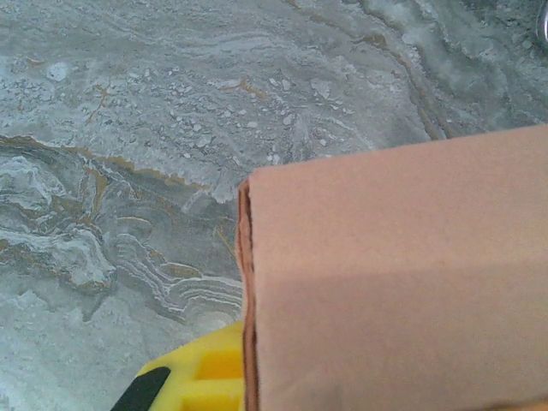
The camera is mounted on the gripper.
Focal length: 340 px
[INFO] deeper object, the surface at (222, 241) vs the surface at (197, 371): the surface at (222, 241)
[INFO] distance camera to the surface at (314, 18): 6.2 inches
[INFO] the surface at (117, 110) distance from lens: 6.0 inches
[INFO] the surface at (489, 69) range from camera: 5.7 inches
